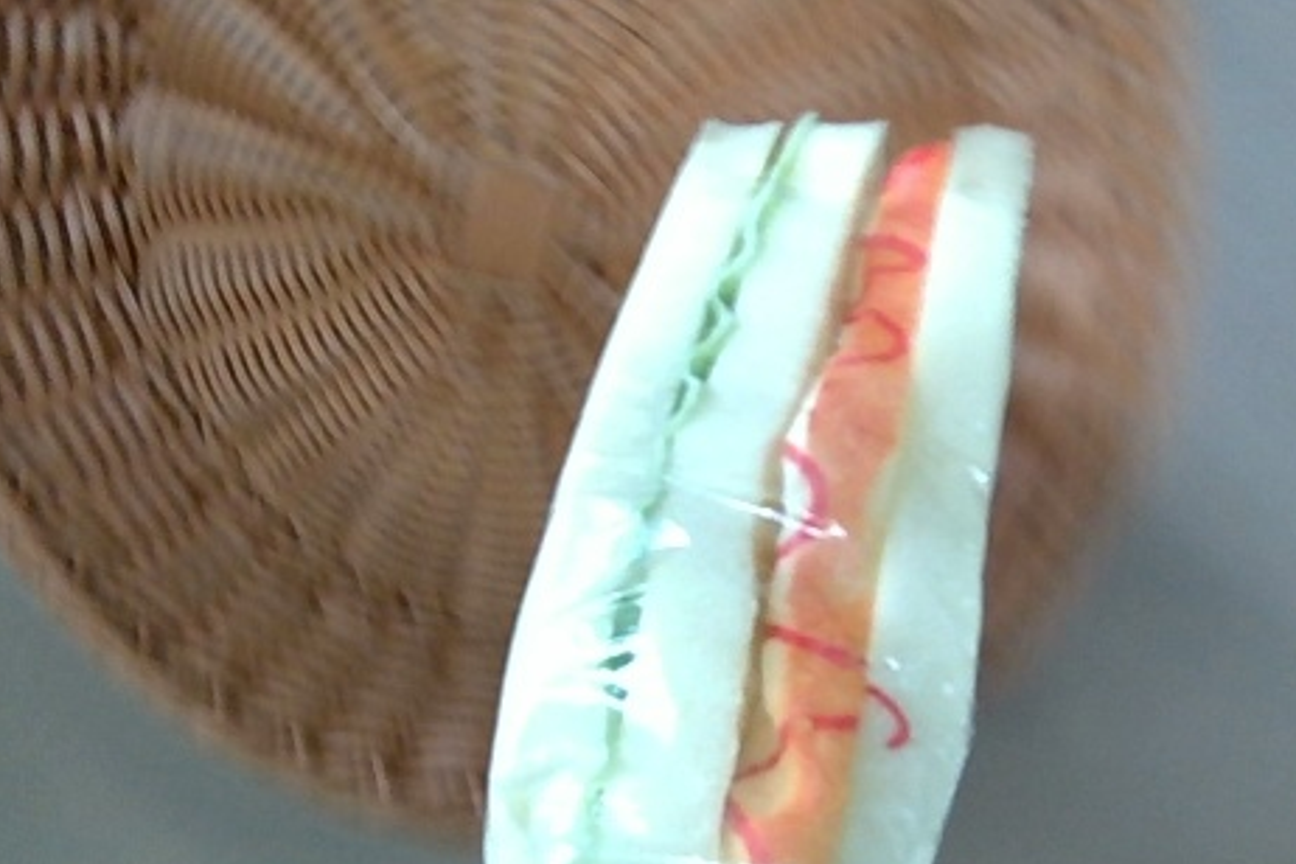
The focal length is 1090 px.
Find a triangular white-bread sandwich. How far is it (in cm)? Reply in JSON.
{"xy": [736, 705], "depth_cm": 10.5}
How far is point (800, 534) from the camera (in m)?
0.111
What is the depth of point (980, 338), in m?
0.121
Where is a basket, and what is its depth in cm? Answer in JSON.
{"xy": [287, 155], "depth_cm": 27.0}
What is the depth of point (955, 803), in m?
0.307
